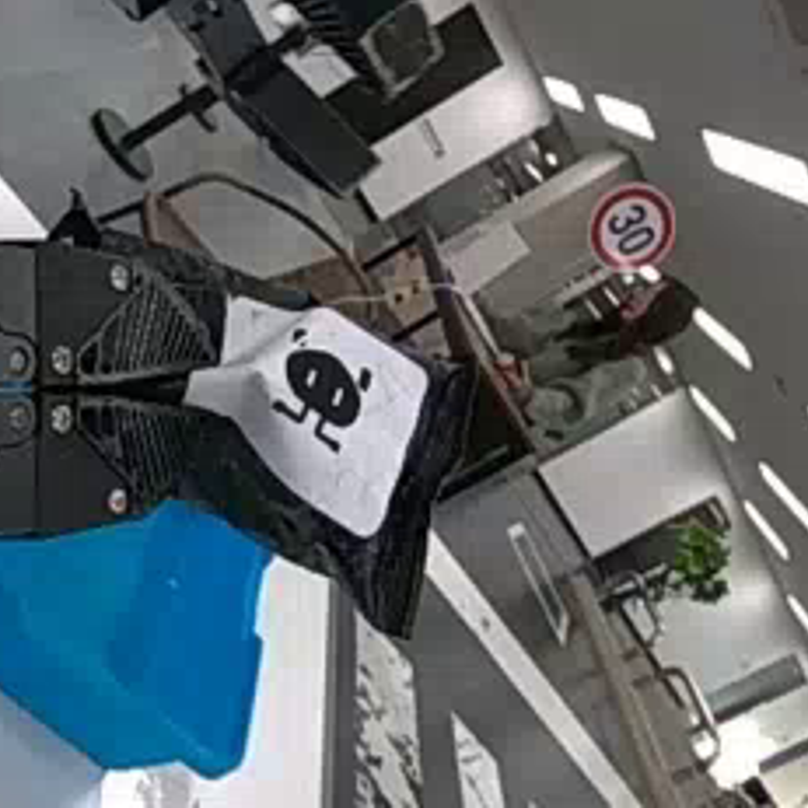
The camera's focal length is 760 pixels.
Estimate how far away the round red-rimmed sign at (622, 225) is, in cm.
380.9
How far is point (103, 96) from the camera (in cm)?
322.6
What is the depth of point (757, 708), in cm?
786.5
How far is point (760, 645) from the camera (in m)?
8.209
